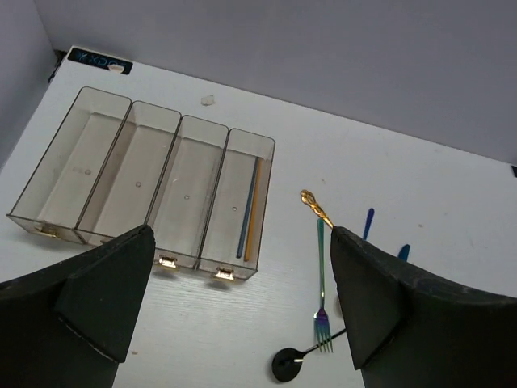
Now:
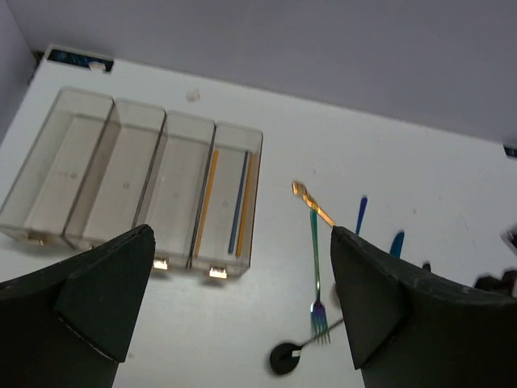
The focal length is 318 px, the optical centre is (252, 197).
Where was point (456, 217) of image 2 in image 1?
[461, 233]
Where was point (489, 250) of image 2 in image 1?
[495, 269]
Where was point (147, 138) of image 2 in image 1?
[162, 140]
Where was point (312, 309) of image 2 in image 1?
[315, 317]
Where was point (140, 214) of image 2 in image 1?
[152, 214]
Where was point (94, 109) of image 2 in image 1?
[111, 109]
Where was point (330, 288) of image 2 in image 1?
[334, 297]
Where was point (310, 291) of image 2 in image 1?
[315, 298]
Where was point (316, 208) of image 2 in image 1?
[323, 217]
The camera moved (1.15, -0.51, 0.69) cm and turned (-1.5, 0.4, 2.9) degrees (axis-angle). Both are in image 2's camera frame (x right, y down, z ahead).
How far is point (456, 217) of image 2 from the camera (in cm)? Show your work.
Match in image 1: (461, 233)
Lens distortion: small
With the camera's turn undone = (461, 233) rotated by (1.5, -0.4, -2.9) degrees = (459, 214)
Disparity in x = 459 - 456 = 3 px, too small to triangulate
Depth ~ 61.0 cm
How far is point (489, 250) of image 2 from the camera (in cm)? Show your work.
Match in image 1: (495, 269)
Lens distortion: small
With the camera's turn undone = (495, 269) rotated by (1.5, -0.4, -2.9) degrees = (493, 248)
Disparity in x = 493 - 489 = 4 px, too small to triangulate
Depth ~ 59.3 cm
